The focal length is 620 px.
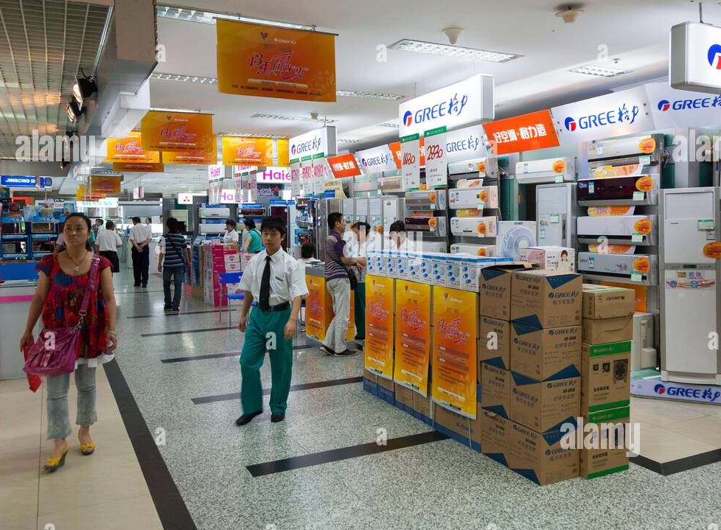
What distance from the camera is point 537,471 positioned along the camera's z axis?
3.78m

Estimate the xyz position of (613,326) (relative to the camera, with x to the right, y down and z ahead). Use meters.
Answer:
(1.63, 0.40, 3.94)

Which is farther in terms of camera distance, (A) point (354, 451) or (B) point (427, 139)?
(B) point (427, 139)

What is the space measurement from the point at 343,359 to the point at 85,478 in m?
3.69

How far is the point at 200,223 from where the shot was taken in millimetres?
16949

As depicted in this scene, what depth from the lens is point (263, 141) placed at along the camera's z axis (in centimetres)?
1295

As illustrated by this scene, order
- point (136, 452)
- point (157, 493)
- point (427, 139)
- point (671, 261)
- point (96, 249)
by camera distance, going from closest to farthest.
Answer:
point (157, 493), point (136, 452), point (671, 261), point (427, 139), point (96, 249)

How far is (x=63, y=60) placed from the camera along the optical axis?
23.6 ft

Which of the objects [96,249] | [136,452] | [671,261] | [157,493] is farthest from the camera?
[96,249]

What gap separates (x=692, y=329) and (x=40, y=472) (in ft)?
18.5

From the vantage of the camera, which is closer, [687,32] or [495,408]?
[495,408]

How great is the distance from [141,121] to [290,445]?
25.5 ft

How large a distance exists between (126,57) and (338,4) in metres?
2.08

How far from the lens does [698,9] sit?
6.22 meters

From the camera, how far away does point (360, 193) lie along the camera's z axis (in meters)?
12.7

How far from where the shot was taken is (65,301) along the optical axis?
166 inches

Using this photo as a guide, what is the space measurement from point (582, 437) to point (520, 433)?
387 millimetres

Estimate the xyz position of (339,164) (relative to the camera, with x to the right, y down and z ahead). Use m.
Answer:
(-0.44, -2.11, 13.20)

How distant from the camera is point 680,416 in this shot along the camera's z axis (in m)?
5.26

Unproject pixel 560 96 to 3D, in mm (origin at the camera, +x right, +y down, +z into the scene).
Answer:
(3502, -2947, 10800)

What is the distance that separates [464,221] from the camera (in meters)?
9.11

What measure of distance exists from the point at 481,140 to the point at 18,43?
586cm

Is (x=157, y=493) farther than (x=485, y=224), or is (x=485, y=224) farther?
(x=485, y=224)
